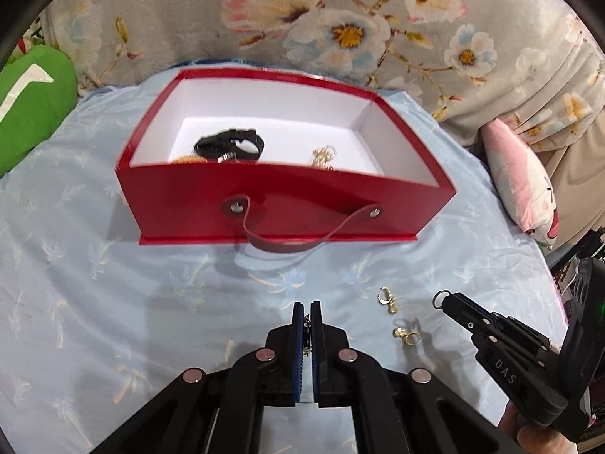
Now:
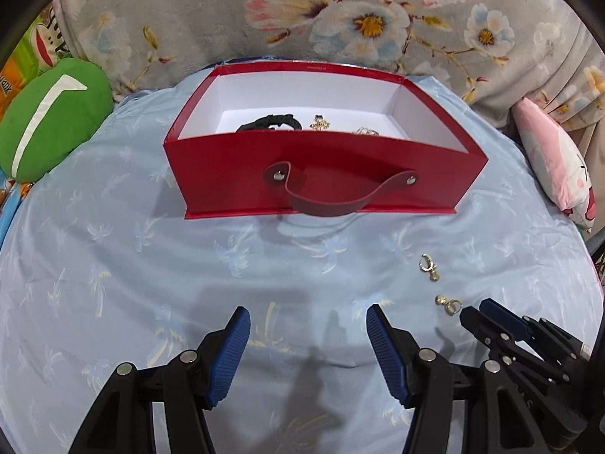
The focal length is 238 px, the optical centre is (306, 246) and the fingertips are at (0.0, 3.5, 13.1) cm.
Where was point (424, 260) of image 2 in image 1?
[383, 293]
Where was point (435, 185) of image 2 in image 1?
[399, 215]
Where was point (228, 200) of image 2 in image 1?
[184, 228]
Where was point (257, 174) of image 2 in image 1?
[214, 204]
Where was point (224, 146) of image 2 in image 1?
[179, 176]
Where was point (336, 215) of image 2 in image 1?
[294, 251]
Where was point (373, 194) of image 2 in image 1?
[334, 230]
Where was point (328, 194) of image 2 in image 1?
[288, 228]
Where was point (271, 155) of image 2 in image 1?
[230, 186]
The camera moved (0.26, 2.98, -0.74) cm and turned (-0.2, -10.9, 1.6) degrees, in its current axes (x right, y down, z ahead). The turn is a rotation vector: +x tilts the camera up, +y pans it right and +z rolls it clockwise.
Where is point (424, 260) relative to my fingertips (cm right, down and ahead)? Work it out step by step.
Same point in image 1: (383, 293)
Lens distortion: small
Without the rotation = (383, 293) rotated by (0.2, 10.9, -1.6) degrees = (438, 293)
Parallax in y = 293 − 260 = 33 px
Pixels from centre = 293 − 246 = 47 px
Depth = (focal length × move down − pixels from centre × move ahead) ÷ parallax = (238 × 2.98 − 47 × (-0.74)) ÷ 33 = (709.24 − (-34.78)) ÷ 33 = 744.02 ÷ 33 = 22.5 cm
Right of the camera ≈ 12.3 cm
Down from the camera ≈ 1.5 cm
From the fingertips = (right, down, depth) − fingertips = (12.3, 1.5, 22.5) − (0.0, 3.5, 13.1) = (12.3, -2.0, 9.4) cm
Between the fingers? no
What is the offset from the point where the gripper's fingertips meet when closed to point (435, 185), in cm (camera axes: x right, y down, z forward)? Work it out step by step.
Same point in image 1: (399, 215)
Lens distortion: too large to triangulate
Depth by eye ≈ 22.6 cm
Right of the camera ≈ 14.0 cm
Down from the camera ≈ -6.7 cm
From the fingertips = (right, down, depth) − fingertips = (14.0, -6.7, 22.6) − (0.0, 3.5, 13.1) = (14.0, -10.2, 9.5) cm
Between the fingers? no
